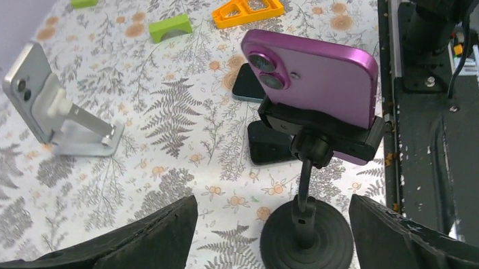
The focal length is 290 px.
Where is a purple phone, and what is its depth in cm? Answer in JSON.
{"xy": [317, 75], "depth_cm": 14.6}
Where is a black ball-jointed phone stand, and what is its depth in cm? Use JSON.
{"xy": [307, 248], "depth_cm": 34.0}
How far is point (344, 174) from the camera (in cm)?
39.5
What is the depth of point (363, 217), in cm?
12.3
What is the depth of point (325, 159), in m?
0.19
